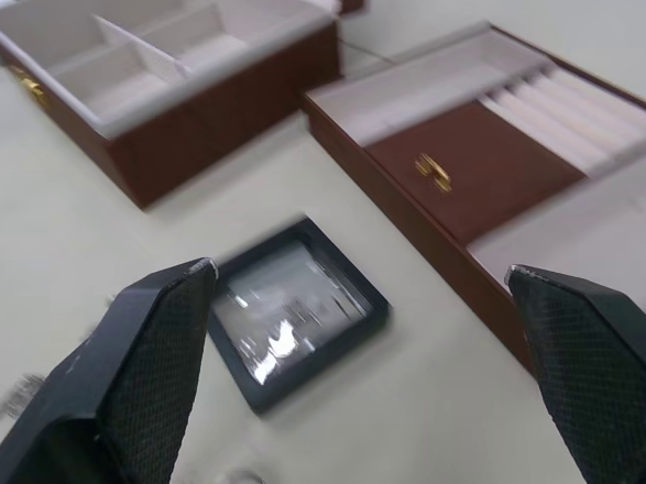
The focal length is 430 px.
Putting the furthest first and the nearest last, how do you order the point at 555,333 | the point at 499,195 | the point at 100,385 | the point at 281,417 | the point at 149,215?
the point at 149,215 > the point at 499,195 > the point at 281,417 > the point at 555,333 > the point at 100,385

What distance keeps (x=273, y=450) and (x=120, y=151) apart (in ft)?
0.54

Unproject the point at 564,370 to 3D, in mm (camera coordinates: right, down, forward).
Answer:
(45, 24, 79)

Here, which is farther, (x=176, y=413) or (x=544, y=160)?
(x=544, y=160)

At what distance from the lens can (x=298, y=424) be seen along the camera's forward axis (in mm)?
169

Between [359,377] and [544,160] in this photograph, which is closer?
[359,377]

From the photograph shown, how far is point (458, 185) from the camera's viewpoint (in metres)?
0.20

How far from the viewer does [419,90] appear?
0.939 feet

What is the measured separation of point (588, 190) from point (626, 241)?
0.03 metres

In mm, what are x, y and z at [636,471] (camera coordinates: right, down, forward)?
(47, 34, 62)

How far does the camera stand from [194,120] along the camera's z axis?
0.797ft

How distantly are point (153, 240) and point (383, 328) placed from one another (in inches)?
5.46

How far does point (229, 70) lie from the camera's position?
0.799 feet

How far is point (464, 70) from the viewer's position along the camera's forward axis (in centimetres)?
29.0

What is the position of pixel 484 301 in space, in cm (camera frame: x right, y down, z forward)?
(6.8, 2.5, 17.9)

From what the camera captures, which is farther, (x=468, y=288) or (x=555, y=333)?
(x=468, y=288)

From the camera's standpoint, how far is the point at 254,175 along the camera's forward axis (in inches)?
10.40

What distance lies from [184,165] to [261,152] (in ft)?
0.16

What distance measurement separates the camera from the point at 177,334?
0.252 feet

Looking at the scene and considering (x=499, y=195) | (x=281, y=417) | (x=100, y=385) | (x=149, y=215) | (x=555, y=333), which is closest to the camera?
(x=100, y=385)

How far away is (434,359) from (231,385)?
8.6 cm

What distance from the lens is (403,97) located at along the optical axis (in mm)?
284

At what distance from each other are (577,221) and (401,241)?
91mm
